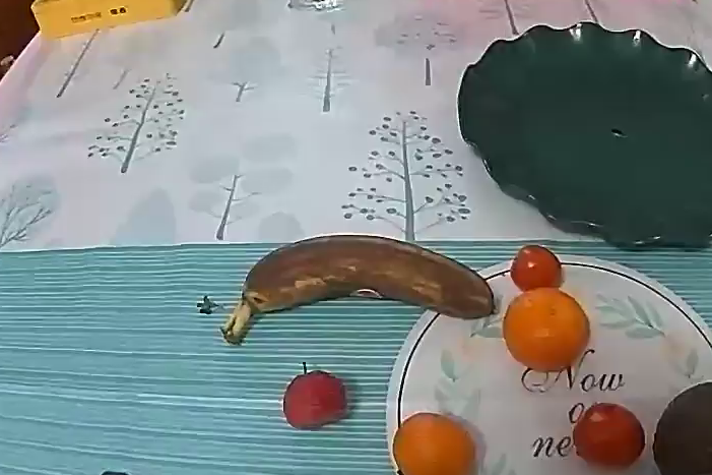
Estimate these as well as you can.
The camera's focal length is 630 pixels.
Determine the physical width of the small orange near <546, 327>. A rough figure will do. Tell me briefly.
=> I'd put it at 2 inches.
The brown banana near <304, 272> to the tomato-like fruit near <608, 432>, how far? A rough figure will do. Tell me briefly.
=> About 7 inches.
